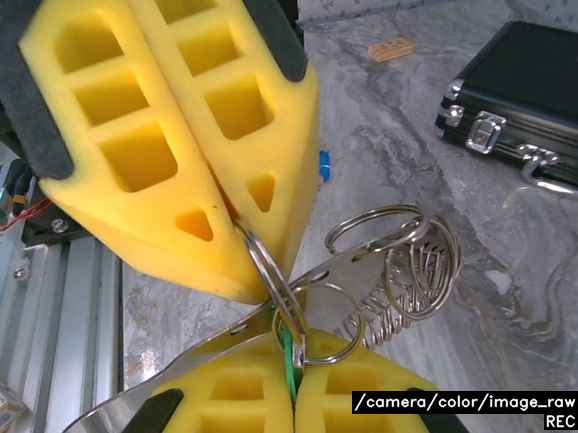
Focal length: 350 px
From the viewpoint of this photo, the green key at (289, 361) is 7.1 cm away.
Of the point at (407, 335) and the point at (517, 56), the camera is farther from the point at (517, 56).
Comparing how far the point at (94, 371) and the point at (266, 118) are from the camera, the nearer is the point at (266, 118).
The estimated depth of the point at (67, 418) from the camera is 22.9 cm.
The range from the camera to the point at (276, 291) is 6.0 cm.
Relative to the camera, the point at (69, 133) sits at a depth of 5.8 cm.
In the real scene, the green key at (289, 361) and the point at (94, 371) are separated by 23.8 cm, point to point.
